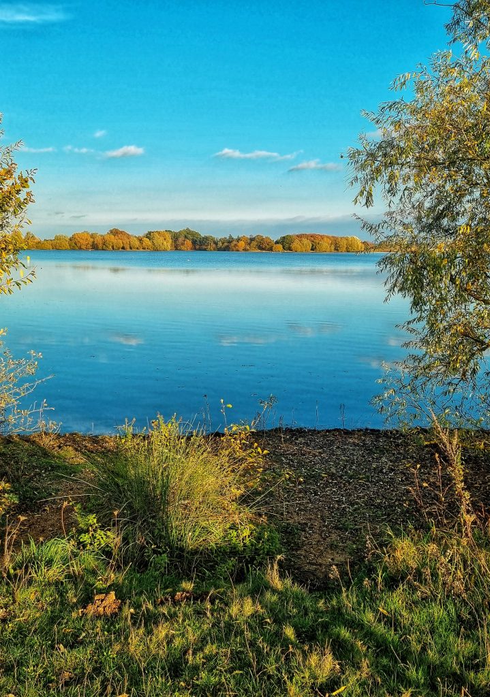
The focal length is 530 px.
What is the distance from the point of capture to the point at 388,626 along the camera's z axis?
373cm

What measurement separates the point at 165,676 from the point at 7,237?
4.55m

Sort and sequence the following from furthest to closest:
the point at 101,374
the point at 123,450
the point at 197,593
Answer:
the point at 101,374, the point at 123,450, the point at 197,593

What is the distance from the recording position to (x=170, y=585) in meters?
4.45

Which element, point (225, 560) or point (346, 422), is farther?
point (346, 422)

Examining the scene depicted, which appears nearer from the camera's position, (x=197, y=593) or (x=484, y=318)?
(x=197, y=593)

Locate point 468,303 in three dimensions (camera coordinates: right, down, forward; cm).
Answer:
(324, -66, 762)

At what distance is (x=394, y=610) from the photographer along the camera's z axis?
390 cm

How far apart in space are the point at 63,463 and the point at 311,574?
12.8ft

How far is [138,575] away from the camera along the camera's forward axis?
4492 mm

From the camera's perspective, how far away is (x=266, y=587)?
14.4 ft

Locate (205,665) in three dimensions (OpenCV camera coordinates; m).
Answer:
(-0.25, 2.01, 3.35)

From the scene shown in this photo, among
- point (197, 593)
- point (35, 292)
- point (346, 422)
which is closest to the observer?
point (197, 593)

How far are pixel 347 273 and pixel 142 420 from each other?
53.3 meters

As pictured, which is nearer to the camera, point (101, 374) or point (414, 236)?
point (414, 236)

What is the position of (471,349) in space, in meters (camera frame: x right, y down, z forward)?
(3.28, 0.01, 7.62)

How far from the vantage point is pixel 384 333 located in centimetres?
2178

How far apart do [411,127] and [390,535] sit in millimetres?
5487

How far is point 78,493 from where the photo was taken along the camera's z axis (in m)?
6.02

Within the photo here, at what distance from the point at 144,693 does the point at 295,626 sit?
1.16 meters

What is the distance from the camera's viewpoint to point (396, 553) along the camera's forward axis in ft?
15.0

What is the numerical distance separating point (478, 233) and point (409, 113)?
81.5 inches

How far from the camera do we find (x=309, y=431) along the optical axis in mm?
9102
